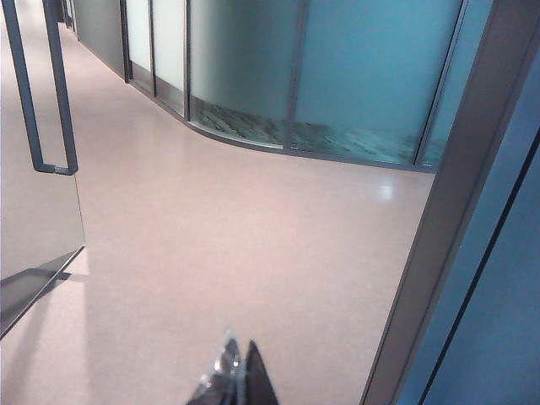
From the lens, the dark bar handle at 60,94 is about 3.5 ft away.
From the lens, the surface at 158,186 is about 6.8 ft away.
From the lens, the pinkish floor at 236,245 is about 5.5 ft away.
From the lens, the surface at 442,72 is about 7.9 ft away.
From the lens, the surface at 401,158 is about 9.0 ft away.
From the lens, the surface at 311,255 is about 5.6 ft away.
